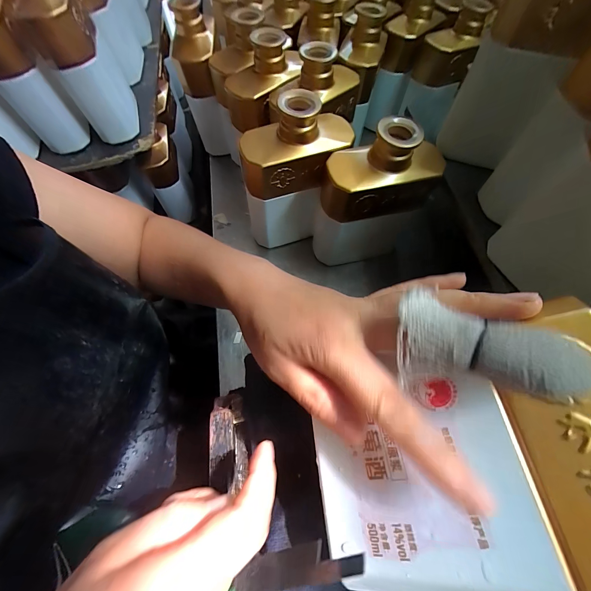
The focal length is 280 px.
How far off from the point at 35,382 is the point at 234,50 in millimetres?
382

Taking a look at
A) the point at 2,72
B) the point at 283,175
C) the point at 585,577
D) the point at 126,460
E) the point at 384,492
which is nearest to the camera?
the point at 585,577

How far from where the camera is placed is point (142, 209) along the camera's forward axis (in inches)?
11.45

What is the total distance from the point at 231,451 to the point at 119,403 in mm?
89

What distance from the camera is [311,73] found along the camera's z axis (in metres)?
0.268

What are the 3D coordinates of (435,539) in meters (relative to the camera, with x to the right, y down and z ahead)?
(0.057, 0.100, 0.115)

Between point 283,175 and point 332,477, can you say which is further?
point 283,175

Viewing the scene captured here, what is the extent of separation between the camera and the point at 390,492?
5.03 inches

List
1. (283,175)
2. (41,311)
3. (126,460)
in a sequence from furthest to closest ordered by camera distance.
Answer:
(283,175)
(126,460)
(41,311)

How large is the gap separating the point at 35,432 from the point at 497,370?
0.734ft

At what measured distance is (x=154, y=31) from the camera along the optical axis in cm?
53.2

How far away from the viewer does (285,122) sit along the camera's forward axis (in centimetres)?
24.3

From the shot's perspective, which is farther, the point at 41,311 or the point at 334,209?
the point at 334,209

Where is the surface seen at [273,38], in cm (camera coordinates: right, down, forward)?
(-2.1, -25.0, 27.2)

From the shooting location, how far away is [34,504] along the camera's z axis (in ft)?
0.475

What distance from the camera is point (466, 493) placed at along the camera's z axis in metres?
0.098

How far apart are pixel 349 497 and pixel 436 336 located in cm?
9.0

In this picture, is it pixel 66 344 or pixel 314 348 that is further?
pixel 66 344

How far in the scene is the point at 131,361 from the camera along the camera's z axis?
0.730ft

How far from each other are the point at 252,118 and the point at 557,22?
0.268 metres

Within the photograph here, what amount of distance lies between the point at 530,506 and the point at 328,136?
0.289 m

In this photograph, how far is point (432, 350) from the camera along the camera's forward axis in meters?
0.115

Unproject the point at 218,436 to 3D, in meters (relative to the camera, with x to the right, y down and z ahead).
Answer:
(-0.055, 0.101, 0.202)
